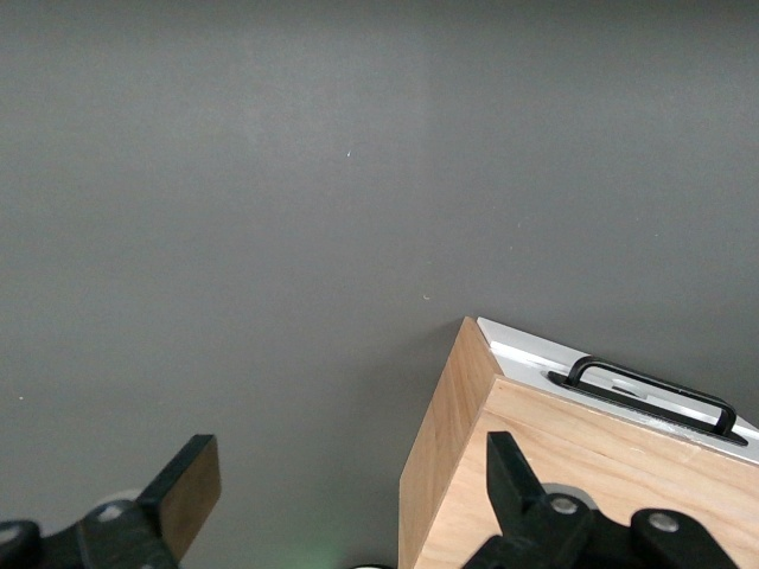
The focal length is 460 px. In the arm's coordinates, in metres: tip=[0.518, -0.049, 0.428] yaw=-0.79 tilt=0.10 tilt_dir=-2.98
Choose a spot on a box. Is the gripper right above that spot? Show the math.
Box: pixel (569, 474)
Going straight down, the gripper lands at: (394, 280)
Offset right in the picture ~ 0.160 m
Offset up in the picture ~ -0.146 m
Picture right, in the arm's axes = (cos(yaw), sin(yaw)) = (cos(-0.79), sin(-0.79)) = (0.704, -0.710)
Picture up, in the arm's axes = (-sin(yaw), cos(yaw)) = (0.710, 0.704)
Move = offset right * picture right + offset up * picture up = 0.160 * (0.704, -0.710) + (-0.146) * (0.710, 0.704) = (0.009, -0.216) m
New position = tip + move = (0.518, -0.049) + (0.009, -0.216) = (0.527, -0.265) m
Length of the move = sqrt(0.009**2 + (-0.216)**2) = 0.216 m
Lined up (within 0.02 m)? 0.216 >= 0.02, so no
